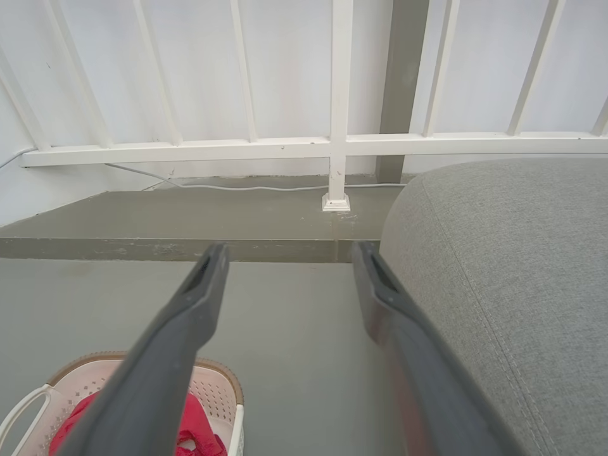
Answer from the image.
(1) Assess if point (68,311) is at a larger distance from the camera than point (323,380).
Solution: yep
(2) How far is point (51,102) from me, looking through this camera, in meters? Round it.
Solution: 0.77
(3) If I'm looking through this camera, how far away is point (102,330), in meters? Round it.
Solution: 0.62
(4) How far back from the lens is point (280,199), in meters? Round it.
Solution: 0.88
(5) Compare the depth of point (268,323) and point (586,337); which is closer to the camera?
Solution: point (586,337)
(6) Please give distance of point (280,199) from point (586,337). (Unit: meters) Round it.
Solution: 0.73
